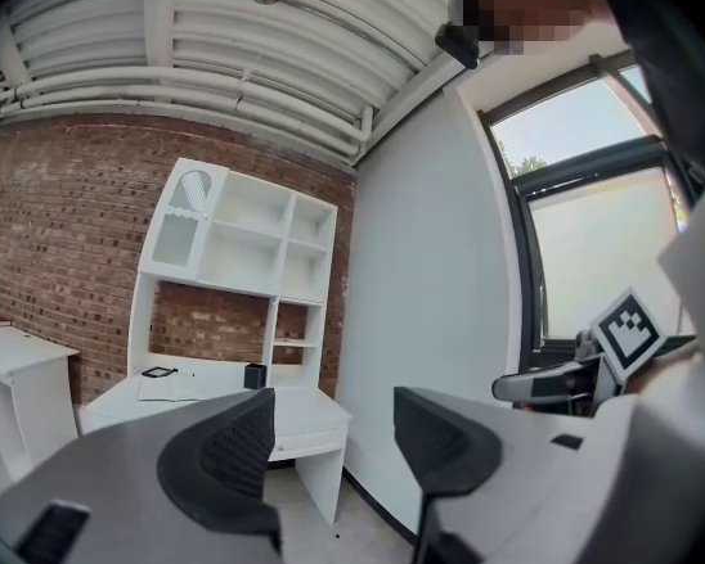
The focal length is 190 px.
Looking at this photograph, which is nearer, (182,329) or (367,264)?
(182,329)

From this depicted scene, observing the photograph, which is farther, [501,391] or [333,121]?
[333,121]

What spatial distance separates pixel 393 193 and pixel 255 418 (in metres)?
1.47

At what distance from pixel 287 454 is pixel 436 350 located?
30.31 inches

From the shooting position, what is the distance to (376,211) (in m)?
1.45

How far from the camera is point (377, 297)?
124.9 centimetres

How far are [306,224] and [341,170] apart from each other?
77.2 cm

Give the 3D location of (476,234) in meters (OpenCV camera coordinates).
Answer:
(0.543, -0.212, 0.773)

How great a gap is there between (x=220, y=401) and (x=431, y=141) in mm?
1505

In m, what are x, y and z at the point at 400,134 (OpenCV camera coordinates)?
(0.399, -1.191, 1.354)

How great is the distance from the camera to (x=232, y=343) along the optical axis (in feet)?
3.52

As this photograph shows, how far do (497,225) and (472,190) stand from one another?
0.748 feet

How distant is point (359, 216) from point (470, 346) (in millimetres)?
1316

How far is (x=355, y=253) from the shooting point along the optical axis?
1574 millimetres

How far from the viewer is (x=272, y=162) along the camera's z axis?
1.38m

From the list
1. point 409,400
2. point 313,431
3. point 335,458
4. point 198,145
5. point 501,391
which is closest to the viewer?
point 409,400

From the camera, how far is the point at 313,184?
1561mm

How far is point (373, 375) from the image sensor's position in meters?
1.12

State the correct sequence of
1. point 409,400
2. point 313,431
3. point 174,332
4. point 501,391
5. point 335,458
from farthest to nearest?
point 174,332
point 335,458
point 313,431
point 501,391
point 409,400

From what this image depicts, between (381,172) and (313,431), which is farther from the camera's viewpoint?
(381,172)

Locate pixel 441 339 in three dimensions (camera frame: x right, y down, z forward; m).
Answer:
(0.406, 0.257, 0.818)

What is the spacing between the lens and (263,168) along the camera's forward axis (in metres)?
1.33

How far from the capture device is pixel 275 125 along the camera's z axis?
1224mm
